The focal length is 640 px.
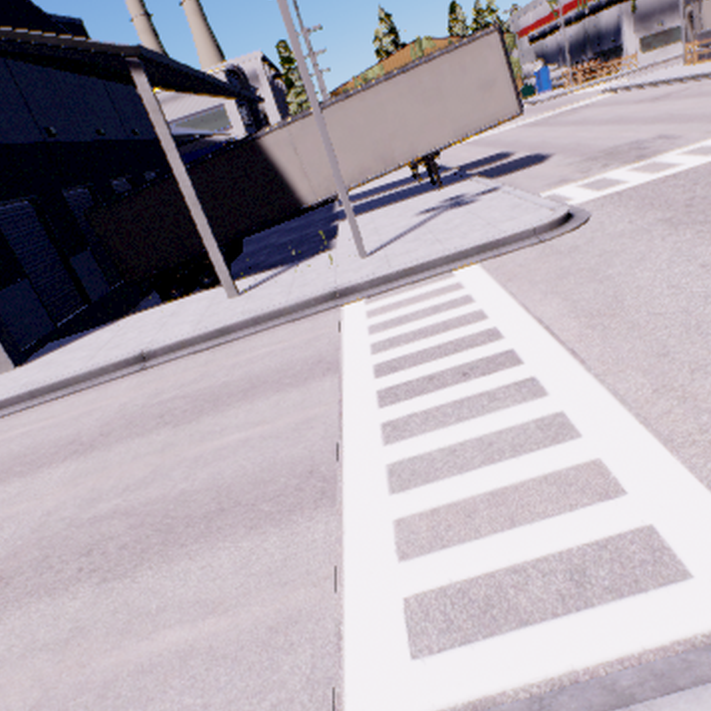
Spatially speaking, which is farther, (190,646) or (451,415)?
(451,415)

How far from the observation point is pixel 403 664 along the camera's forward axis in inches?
151

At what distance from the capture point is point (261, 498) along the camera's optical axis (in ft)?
21.7

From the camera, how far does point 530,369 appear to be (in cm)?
748

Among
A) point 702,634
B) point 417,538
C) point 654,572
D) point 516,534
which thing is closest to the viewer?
point 702,634

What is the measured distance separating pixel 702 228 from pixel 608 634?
29.7 feet

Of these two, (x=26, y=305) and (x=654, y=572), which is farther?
(x=26, y=305)

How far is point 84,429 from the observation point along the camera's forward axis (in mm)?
11051

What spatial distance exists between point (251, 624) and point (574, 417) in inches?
140

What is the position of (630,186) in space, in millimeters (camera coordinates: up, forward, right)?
(3957, 15490, 6648)

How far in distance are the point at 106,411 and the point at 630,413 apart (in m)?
9.08

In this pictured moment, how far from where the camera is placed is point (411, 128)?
2315 cm

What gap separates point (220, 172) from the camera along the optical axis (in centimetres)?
2354

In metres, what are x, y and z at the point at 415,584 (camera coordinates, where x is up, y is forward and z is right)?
(-1.72, 4.53, 0.45)

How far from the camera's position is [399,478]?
6077 millimetres

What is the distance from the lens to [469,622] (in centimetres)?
399

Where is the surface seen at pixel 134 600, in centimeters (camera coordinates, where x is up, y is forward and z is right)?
(-220, 559, -194)

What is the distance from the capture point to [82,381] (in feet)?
45.9

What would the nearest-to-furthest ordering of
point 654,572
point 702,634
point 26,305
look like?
point 702,634 → point 654,572 → point 26,305

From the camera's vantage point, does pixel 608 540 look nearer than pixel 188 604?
Yes

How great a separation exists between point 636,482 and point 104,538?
547 centimetres

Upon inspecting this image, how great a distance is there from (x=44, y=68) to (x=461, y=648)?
27.9 meters

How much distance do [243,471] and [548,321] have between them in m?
4.57
